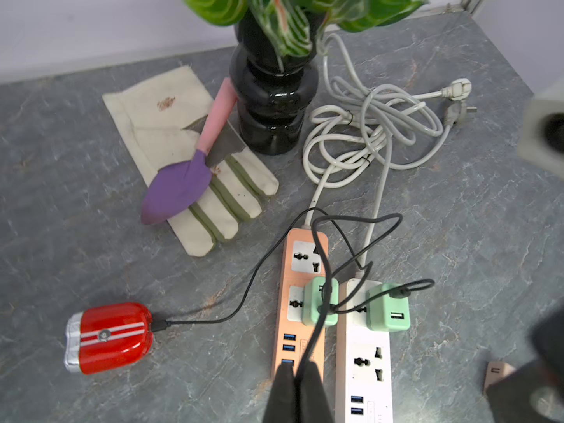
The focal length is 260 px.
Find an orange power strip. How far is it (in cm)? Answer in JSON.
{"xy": [303, 265], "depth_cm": 29.3}
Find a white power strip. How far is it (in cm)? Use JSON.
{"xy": [363, 346], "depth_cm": 27.3}
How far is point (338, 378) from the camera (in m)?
0.277
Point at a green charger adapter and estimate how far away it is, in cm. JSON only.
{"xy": [314, 289], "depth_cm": 24.0}
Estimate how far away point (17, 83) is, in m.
0.354
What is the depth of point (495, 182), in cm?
42.0
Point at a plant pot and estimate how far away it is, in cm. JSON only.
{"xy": [277, 88], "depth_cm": 28.1}
